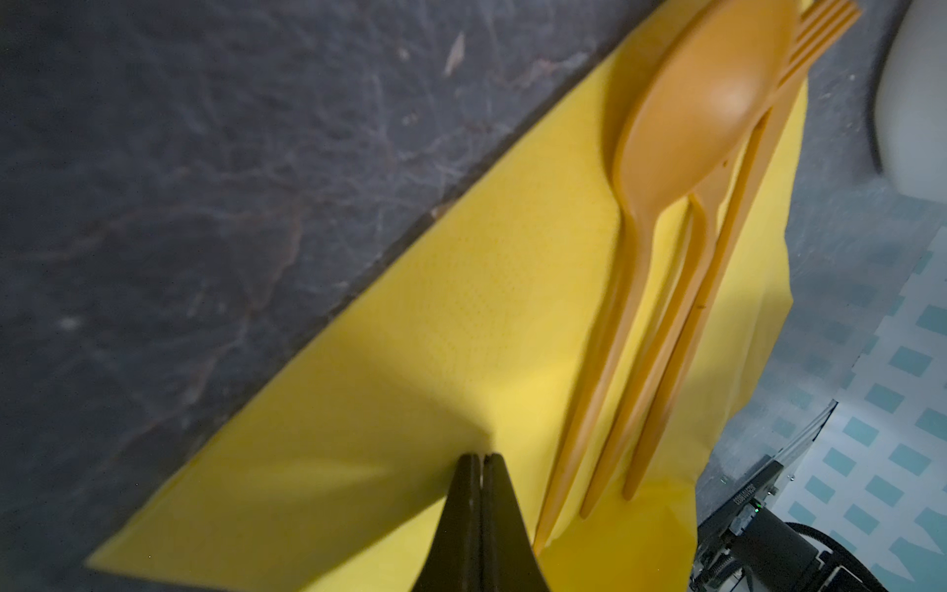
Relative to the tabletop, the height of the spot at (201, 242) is 0 mm.
